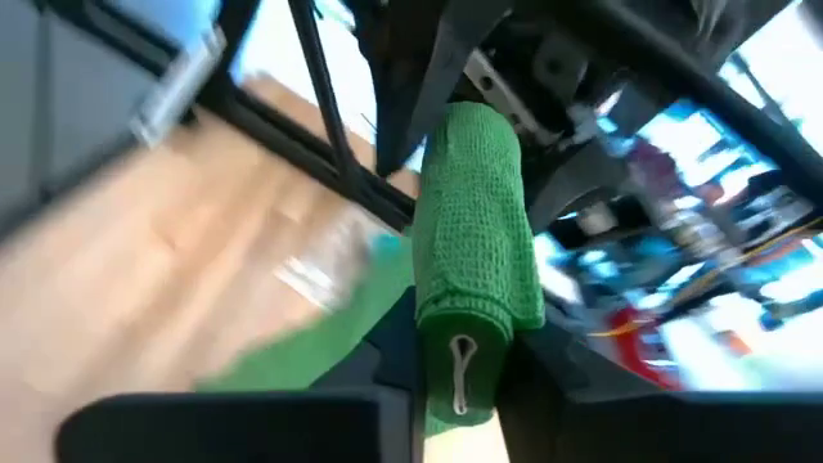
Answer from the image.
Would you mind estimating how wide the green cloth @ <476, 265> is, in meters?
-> 0.026 m
